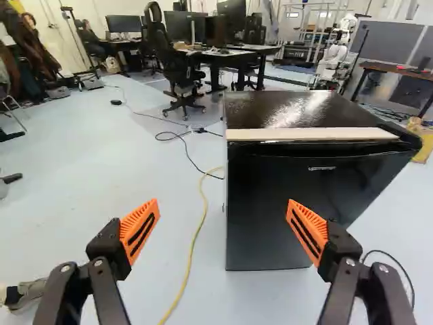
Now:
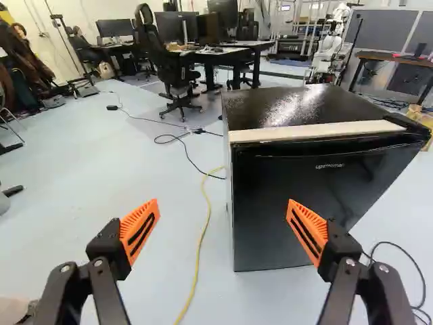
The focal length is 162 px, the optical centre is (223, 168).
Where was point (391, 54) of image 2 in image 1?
[395, 66]
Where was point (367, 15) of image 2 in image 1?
[373, 26]
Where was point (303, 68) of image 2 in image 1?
[307, 74]
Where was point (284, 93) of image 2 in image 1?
[286, 96]
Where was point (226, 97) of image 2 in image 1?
[228, 97]
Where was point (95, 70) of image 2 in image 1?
[102, 64]
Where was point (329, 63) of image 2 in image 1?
[333, 71]
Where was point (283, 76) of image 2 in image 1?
[287, 82]
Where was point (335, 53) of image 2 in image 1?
[340, 62]
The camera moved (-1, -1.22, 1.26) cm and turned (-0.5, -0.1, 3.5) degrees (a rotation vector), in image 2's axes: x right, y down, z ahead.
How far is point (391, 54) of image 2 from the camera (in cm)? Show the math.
Same point in image 1: (395, 66)
Lens distortion: too large to triangulate
Depth: about 223.2 cm
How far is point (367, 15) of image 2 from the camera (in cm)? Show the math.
Same point in image 1: (373, 26)
Lens distortion: too large to triangulate
Depth: about 233.3 cm
